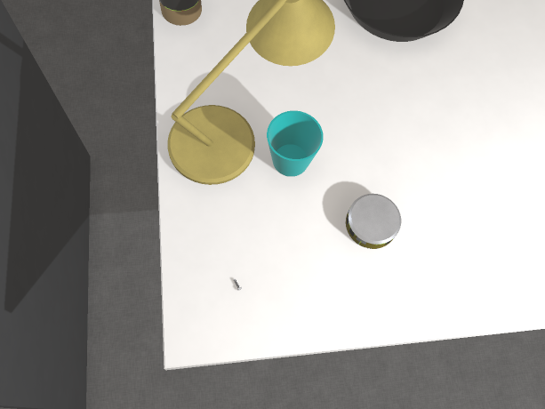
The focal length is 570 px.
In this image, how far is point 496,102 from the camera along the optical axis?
1.027 m

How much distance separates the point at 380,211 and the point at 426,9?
0.450 metres

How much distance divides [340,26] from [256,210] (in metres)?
0.405

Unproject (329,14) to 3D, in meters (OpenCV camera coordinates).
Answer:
(0.089, -0.297, 0.883)

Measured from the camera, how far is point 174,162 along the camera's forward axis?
937 mm

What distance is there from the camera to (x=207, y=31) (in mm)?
1051

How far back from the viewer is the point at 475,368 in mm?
1664

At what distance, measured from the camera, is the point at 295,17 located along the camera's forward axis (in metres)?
0.822

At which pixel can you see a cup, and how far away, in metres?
(293, 141), 0.965 metres

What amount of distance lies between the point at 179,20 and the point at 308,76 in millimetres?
259

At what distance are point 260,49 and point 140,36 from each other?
1275 mm

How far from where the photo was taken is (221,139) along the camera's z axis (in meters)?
0.954

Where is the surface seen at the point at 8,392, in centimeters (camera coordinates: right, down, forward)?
(-48.1, 34.2, 105.9)

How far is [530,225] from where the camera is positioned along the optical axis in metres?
0.945

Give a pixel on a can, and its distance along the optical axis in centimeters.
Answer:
(372,220), 89.7 centimeters

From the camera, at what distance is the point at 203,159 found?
3.081ft
